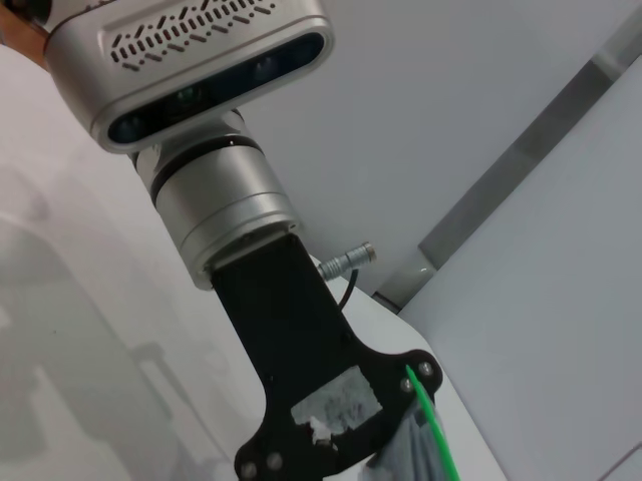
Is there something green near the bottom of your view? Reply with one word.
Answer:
Yes
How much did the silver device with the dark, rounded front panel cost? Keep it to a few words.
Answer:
Can't tell from the photo.
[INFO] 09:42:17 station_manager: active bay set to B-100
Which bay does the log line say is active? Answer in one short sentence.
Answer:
The active bay is B-100.
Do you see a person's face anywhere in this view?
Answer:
No, there is no face in view.
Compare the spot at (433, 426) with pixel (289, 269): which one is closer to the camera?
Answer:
spot at (433, 426)
